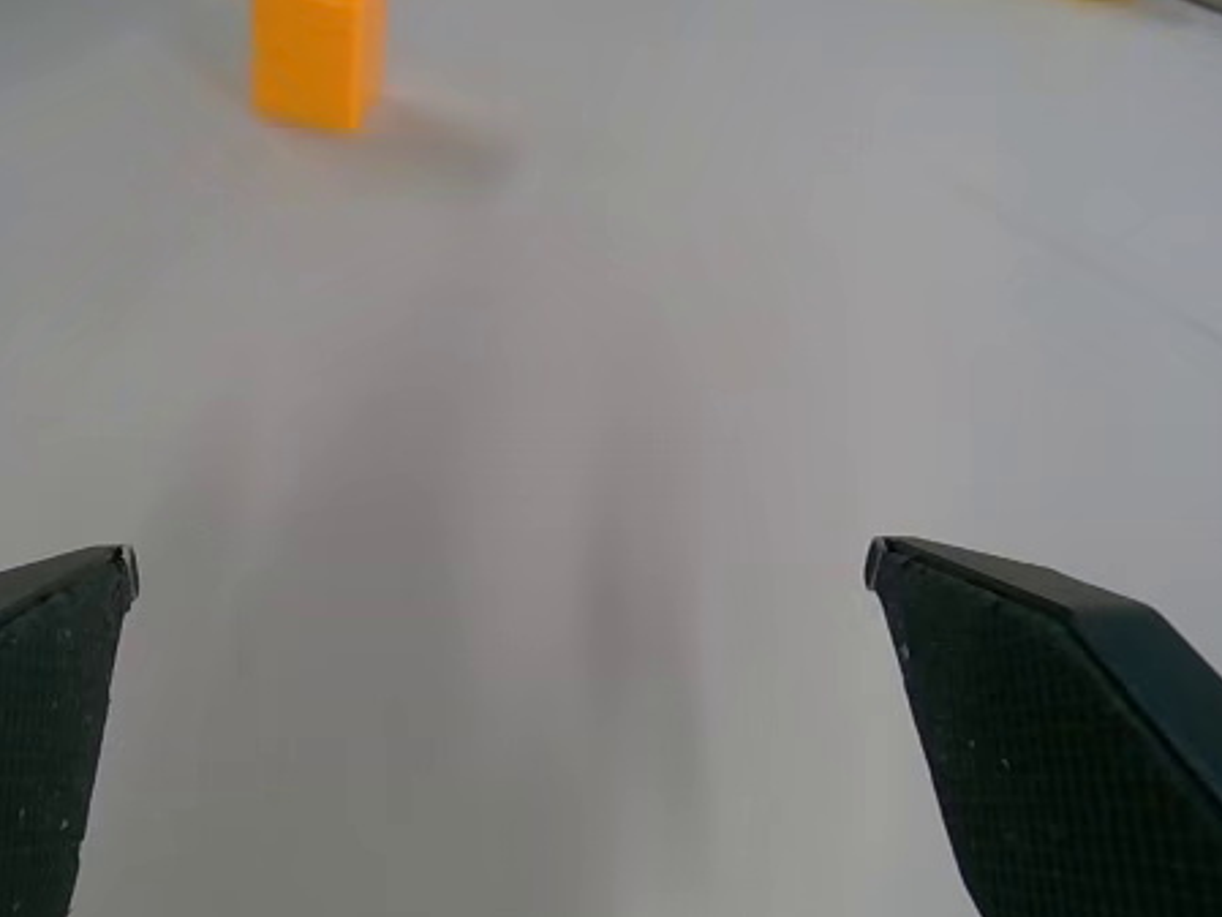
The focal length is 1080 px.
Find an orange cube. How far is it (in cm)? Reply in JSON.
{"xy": [319, 9], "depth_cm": 28.2}
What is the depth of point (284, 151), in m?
0.30
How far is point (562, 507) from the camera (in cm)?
22.0
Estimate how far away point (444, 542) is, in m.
0.21
